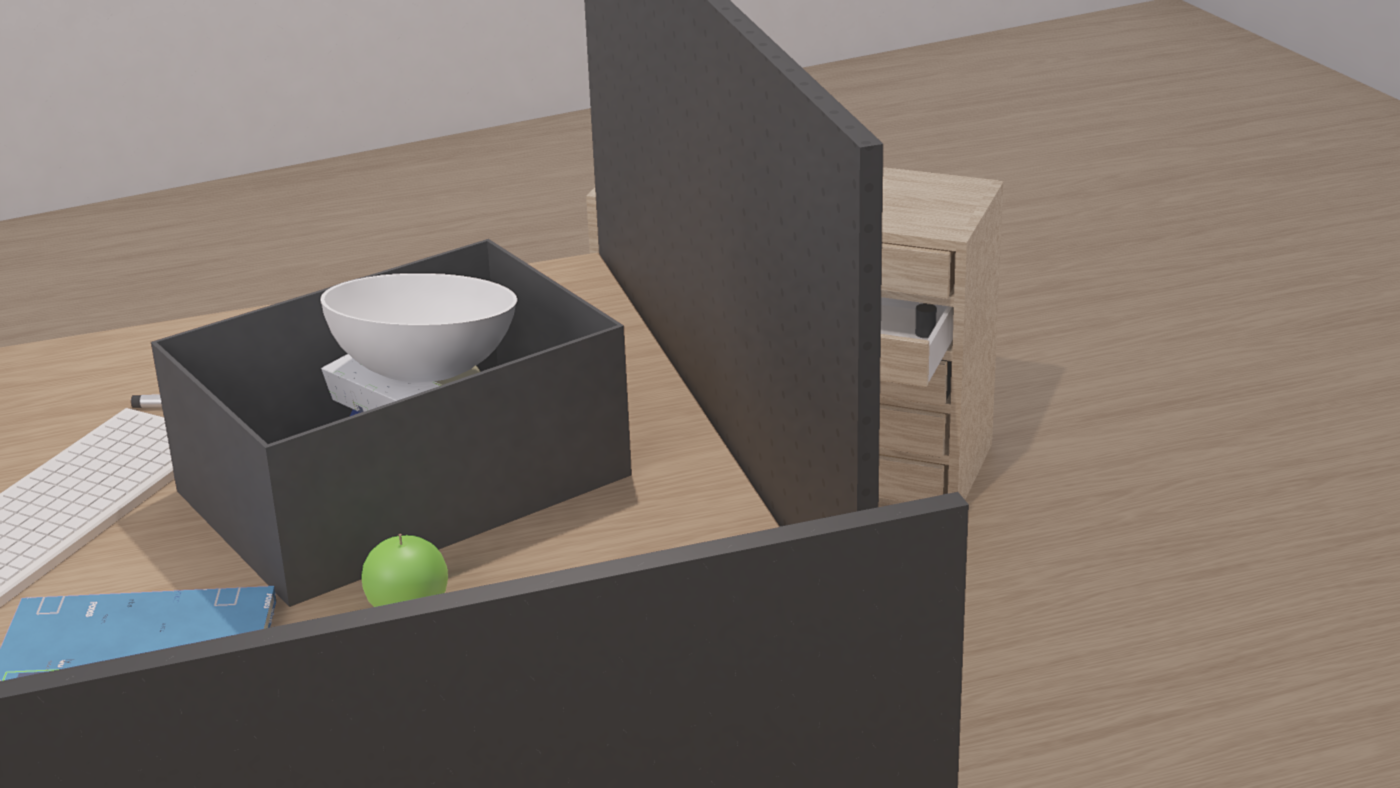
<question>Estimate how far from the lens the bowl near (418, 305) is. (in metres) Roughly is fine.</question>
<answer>Approx. 2.1 m.</answer>
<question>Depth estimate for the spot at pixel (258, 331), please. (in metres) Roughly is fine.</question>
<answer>Approx. 2.1 m.</answer>
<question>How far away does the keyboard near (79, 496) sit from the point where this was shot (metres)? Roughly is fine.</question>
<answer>Approx. 2.1 m.</answer>
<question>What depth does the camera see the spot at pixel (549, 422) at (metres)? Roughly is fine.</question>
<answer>Approx. 2.0 m.</answer>
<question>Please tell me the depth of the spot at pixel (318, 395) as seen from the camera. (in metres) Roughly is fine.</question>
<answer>Approx. 2.2 m.</answer>
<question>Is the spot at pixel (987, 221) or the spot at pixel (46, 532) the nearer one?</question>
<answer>The spot at pixel (46, 532).</answer>
